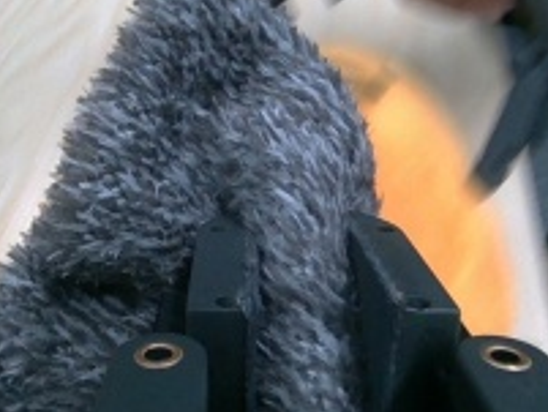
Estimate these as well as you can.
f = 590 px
Prompt: Which is at a greater distance from the camera, the surface at x=546, y=170 or the fur @ x=211, y=151? Answer in JSON.
Response: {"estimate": "surface at x=546, y=170"}

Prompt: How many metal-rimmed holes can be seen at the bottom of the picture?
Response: There are two metal-rimmed holes.

Prompt: How far does the surface at x=205, y=102 sit from the fur @ x=211, y=151 (mm)? Answer in JSON.
Response: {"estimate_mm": 12}

Prompt: Tell me which of the surface at x=470, y=407 and the surface at x=148, y=266 sits nearer to the lens. Answer in JSON.
Response: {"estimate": "surface at x=470, y=407"}

Prompt: i need the depth for the surface at x=295, y=6
Measure in mm. Answer in JSON.
Response: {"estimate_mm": 363}

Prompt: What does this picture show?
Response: A dark gripper's jaws are around a fluffy grey item, with a blurry orange object behind it on a pale surface.

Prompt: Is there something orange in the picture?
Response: Yes, there is a blurry orange object in the background.

